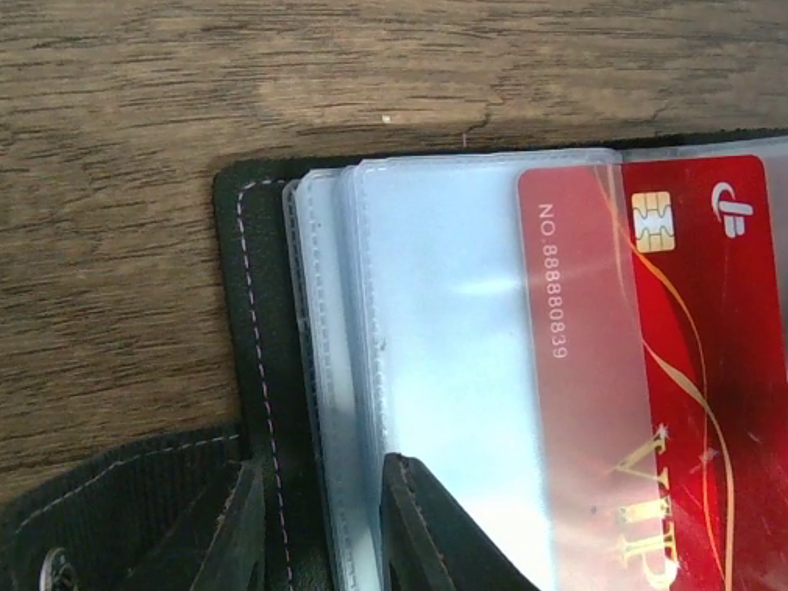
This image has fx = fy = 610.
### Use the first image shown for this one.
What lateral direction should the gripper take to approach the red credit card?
right

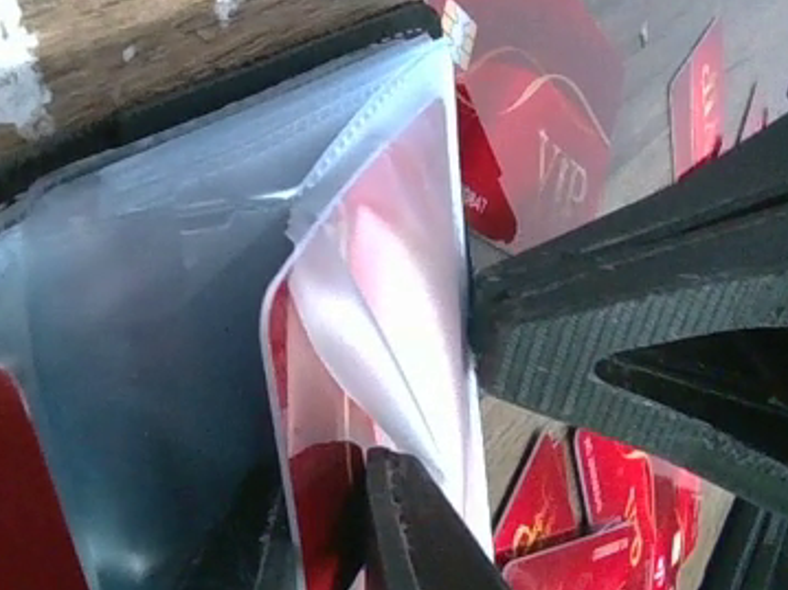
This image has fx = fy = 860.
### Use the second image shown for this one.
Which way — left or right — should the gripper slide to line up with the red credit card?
right

